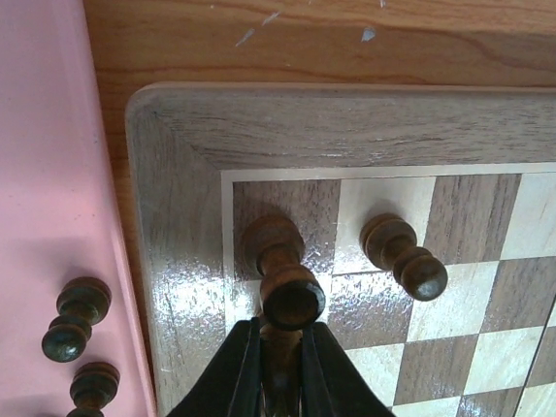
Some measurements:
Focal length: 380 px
- 3D distance between the spot at [425, 267] and the spot at [142, 367]: 10 cm.
- closest between the spot at [142, 367] and the spot at [425, 267]: The spot at [425, 267].
- the spot at [535, 279] observed depth: 13 cm.
- the spot at [169, 88] distance to camera: 9 cm.
- the spot at [147, 194] camera range: 10 cm.
- camera-to-spot at [536, 386] distance: 16 cm.
- camera range to the spot at [489, 392]: 15 cm.
